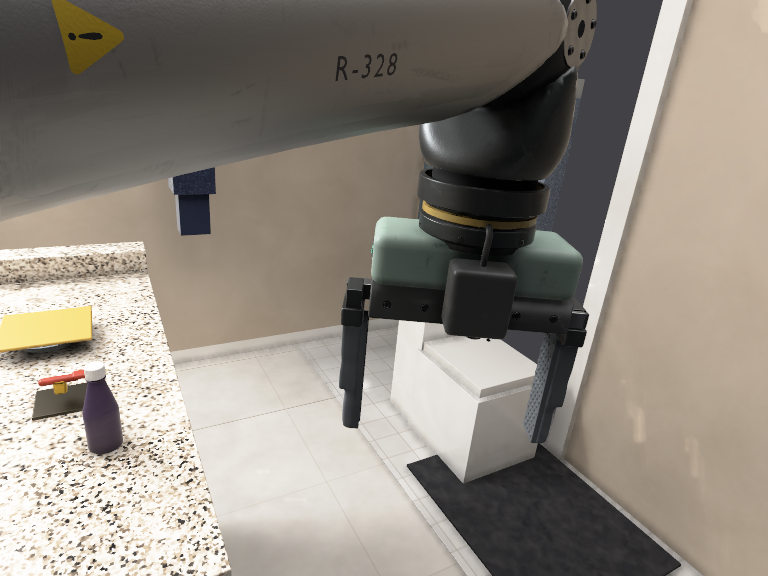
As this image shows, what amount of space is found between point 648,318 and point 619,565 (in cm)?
83.1

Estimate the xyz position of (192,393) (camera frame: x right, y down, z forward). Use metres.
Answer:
(-0.910, 0.501, 2.350)

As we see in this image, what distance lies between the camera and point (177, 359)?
2.56 meters

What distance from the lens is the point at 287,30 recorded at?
4.49 inches

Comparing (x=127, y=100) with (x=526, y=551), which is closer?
(x=127, y=100)

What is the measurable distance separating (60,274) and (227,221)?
49.35 inches

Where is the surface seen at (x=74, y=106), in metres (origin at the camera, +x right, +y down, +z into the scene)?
(-0.055, -0.032, 0.088)

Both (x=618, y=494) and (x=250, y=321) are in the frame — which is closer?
(x=618, y=494)

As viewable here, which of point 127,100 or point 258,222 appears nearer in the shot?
point 127,100

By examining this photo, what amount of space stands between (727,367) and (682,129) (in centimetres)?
75.0

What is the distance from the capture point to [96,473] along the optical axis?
2.137 feet

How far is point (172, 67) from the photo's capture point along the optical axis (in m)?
0.10

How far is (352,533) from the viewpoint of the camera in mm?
1697

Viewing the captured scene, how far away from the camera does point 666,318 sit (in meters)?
1.66

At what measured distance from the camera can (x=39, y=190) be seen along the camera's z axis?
0.316ft

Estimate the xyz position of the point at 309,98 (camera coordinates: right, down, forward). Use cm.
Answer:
(-1.9, -4.9, 12.9)

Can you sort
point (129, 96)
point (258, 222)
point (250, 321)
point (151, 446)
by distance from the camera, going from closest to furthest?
point (129, 96) → point (151, 446) → point (258, 222) → point (250, 321)

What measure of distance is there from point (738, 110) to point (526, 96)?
1.57 m

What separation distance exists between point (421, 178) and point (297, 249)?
2.45 metres

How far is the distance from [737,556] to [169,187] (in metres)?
2.41

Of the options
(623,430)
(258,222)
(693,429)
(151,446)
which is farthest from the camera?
(258,222)

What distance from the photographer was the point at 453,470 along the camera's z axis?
6.482ft

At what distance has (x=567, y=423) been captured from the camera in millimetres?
2056
